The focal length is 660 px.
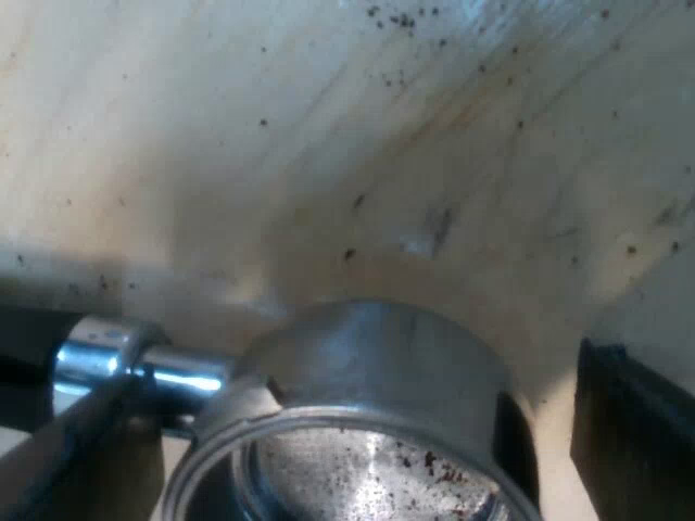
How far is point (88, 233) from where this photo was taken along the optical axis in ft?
0.44

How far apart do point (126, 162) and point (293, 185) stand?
0.106 feet

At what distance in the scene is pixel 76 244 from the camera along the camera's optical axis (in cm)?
13.6

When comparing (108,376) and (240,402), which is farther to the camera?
(108,376)

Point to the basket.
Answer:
(369,380)

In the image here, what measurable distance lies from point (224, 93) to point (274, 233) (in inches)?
1.03

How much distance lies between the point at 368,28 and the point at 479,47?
0.66 inches

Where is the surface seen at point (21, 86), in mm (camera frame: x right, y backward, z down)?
(-60, -120, -33)

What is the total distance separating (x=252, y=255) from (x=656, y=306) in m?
0.07

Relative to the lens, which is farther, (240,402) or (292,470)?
(292,470)

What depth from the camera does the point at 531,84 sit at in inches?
3.84

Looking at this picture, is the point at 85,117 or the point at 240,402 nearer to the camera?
the point at 240,402

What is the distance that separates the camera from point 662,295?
10.8 cm

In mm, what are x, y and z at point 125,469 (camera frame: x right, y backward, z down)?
(-32, -92, 27)

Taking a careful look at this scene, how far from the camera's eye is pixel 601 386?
0.11 metres

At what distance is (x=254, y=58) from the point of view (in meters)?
0.11

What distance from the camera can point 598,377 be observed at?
0.11m

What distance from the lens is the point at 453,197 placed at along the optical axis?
0.11 meters
